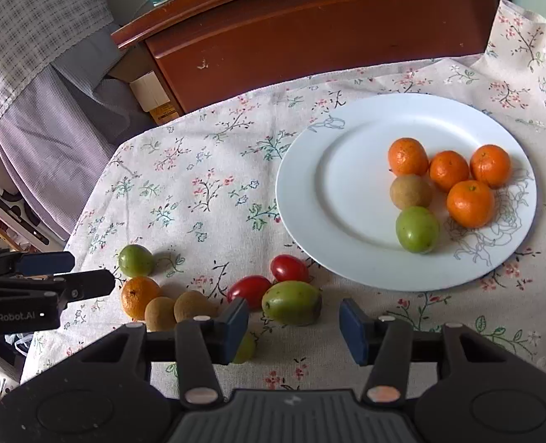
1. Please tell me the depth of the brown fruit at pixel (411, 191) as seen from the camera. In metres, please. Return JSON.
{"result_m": 0.186}
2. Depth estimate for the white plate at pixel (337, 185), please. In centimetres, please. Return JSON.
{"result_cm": 23.8}
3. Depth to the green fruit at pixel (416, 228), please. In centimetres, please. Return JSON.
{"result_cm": 16.4}
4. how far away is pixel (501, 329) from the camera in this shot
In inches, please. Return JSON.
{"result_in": 5.2}
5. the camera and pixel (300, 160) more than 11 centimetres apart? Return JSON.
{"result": true}
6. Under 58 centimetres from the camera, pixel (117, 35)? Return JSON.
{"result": true}
